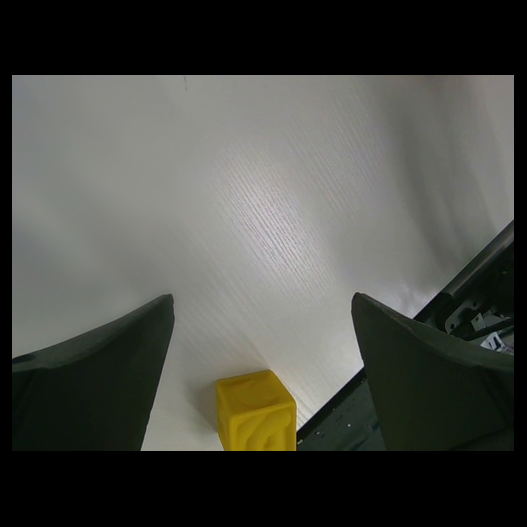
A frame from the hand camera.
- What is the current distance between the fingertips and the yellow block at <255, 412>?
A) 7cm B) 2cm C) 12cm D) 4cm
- C) 12cm
